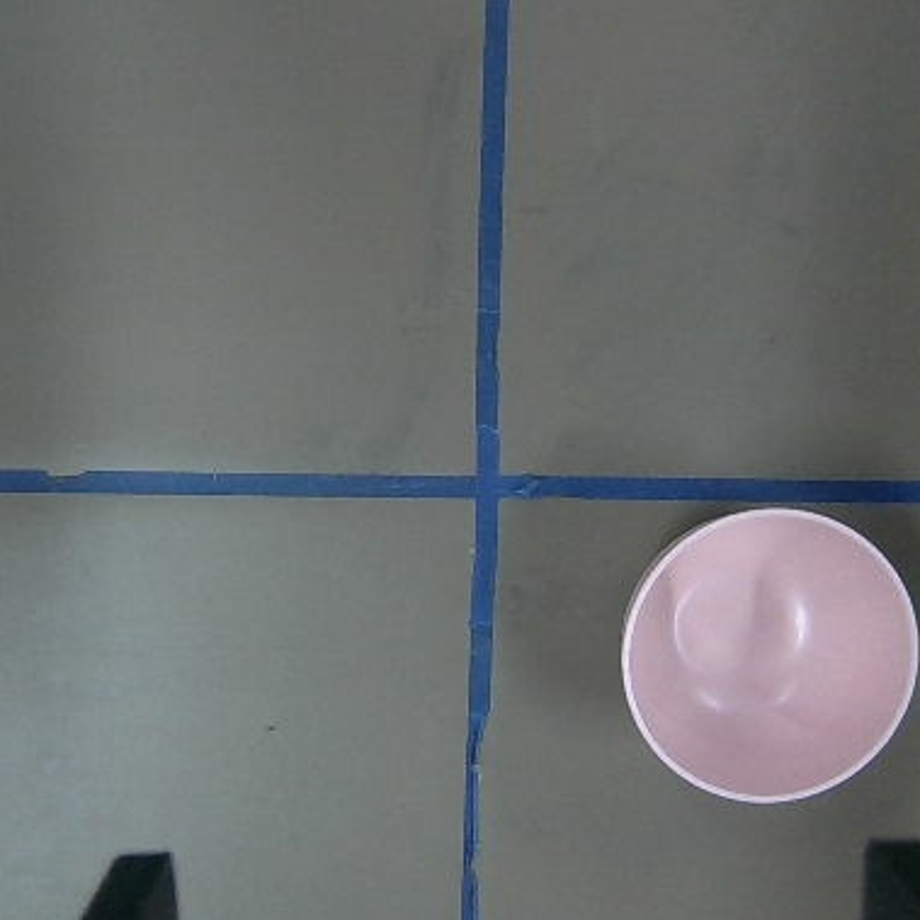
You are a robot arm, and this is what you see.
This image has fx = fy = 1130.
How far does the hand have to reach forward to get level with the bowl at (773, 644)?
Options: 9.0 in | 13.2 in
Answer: 13.2 in
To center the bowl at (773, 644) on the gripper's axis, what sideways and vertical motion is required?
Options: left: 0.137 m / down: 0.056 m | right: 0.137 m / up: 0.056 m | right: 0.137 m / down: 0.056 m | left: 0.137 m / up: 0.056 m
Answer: right: 0.137 m / down: 0.056 m
